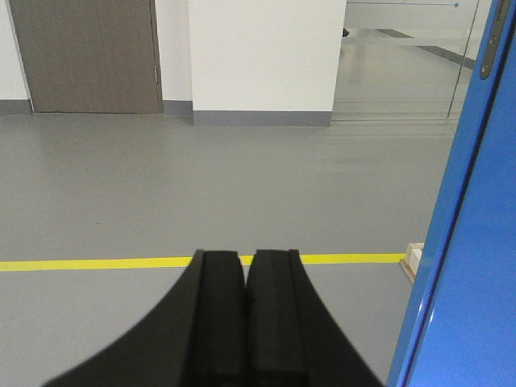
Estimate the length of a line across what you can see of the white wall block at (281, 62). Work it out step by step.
True span ~ 96.1 cm
Endpoints: (191, 62), (338, 62)
Apparent span = 338 - 191 = 147 px
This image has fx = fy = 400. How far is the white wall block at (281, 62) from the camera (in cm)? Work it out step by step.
Depth = focal length * true span / apparent span = 400 * 96.1 / 147 = 261.5 cm
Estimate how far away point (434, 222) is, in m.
0.603
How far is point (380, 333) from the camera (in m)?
1.215
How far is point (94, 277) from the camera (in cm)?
142.5
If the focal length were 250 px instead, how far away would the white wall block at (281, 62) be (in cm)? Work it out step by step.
Depth = focal length * true span / apparent span = 250 * 96.1 / 147 = 163.4 cm
